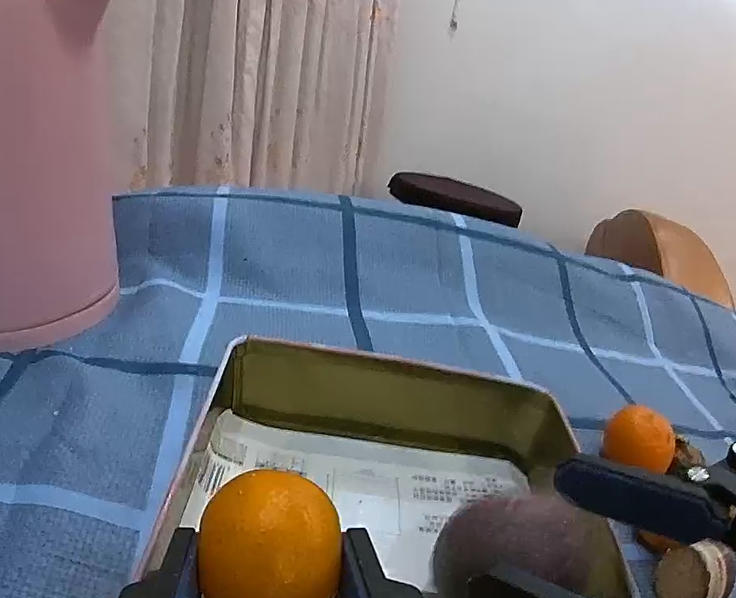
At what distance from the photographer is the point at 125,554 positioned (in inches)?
5.48

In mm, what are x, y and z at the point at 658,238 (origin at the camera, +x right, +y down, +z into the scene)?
(925, -242, 1377)

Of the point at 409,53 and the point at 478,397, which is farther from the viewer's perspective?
the point at 409,53

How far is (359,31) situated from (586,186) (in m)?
1.354

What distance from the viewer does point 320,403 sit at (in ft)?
0.737

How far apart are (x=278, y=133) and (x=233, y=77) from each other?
438mm

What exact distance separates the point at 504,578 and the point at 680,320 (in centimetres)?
49.0

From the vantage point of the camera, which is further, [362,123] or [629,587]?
[362,123]

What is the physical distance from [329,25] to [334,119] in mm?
443

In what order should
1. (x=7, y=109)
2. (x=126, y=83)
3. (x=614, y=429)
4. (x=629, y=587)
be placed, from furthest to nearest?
(x=126, y=83) > (x=614, y=429) > (x=7, y=109) > (x=629, y=587)

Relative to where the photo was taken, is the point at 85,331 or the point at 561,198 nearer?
the point at 85,331

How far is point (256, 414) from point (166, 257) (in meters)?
0.196

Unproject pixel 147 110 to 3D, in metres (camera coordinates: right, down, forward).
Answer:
(-0.503, -0.491, 1.075)

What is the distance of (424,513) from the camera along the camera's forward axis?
194 millimetres

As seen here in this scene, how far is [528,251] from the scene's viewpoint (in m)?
0.451

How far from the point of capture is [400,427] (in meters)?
0.231

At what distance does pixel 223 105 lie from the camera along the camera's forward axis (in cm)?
128.7

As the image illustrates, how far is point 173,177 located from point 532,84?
1937 mm

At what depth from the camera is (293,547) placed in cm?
9.2

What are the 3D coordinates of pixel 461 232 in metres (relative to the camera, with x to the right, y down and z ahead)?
(0.084, -0.062, 0.439)

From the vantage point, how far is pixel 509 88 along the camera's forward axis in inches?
94.39

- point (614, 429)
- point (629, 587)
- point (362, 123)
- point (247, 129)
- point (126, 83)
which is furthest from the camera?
point (362, 123)

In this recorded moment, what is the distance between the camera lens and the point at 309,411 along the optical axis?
227 mm
